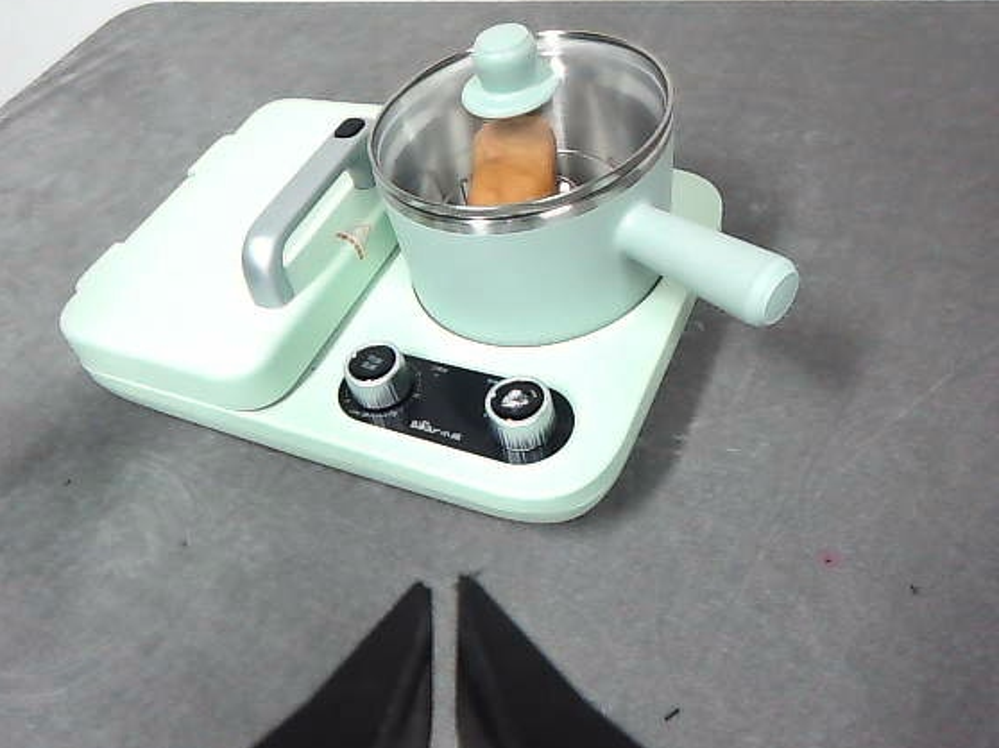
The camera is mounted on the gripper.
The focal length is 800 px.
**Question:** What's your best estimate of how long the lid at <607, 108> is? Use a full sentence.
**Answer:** The actual length of the lid at <607, 108> is close to 150 millimetres.

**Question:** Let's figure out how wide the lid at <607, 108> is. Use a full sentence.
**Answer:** A grasp on the lid at <607, 108> requires a jaw opening of about 96 millimetres.

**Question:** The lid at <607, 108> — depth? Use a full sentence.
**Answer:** The lid at <607, 108> is at a depth of 434 millimetres.

